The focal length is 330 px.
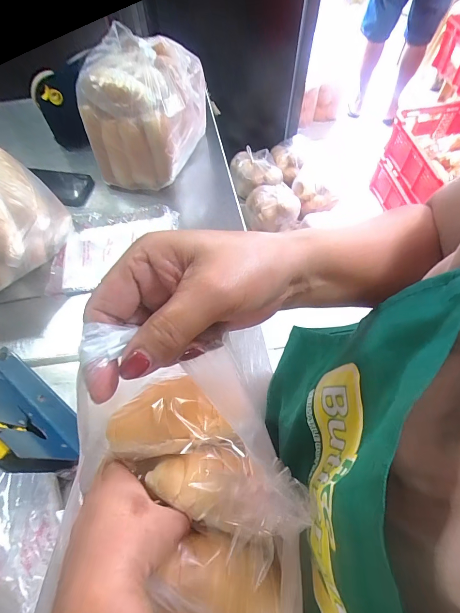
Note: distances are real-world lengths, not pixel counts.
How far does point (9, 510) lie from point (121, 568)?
0.297m

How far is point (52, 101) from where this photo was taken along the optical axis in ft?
2.125

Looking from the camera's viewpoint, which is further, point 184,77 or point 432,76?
point 432,76

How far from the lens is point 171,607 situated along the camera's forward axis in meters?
0.205

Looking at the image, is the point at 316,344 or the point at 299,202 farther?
the point at 299,202

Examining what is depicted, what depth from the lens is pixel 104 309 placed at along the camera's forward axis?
0.162m

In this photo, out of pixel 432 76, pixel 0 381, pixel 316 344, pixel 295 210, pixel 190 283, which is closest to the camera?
pixel 190 283

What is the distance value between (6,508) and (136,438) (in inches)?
9.54

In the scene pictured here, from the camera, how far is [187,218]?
653 millimetres

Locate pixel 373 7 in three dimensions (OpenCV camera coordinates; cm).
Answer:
(61.9, -129.3, 143.1)

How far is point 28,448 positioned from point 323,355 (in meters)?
0.301

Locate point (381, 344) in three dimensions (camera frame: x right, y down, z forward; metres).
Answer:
(0.092, 0.023, 0.200)

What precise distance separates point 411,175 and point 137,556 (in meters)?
1.560

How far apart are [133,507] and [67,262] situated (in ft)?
1.513

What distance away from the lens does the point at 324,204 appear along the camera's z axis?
55.47 inches

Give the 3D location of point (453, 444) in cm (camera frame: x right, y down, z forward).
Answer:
(10.4, 6.4, 15.5)

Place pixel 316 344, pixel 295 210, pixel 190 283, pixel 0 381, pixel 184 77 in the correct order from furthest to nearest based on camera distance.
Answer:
pixel 295 210, pixel 184 77, pixel 0 381, pixel 316 344, pixel 190 283

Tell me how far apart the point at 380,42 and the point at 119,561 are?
6.655 feet

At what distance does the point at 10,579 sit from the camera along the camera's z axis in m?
0.347

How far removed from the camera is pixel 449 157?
1.315 metres

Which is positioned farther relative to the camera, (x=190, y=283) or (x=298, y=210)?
(x=298, y=210)

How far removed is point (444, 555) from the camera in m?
0.131

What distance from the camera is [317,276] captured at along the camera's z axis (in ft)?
0.708
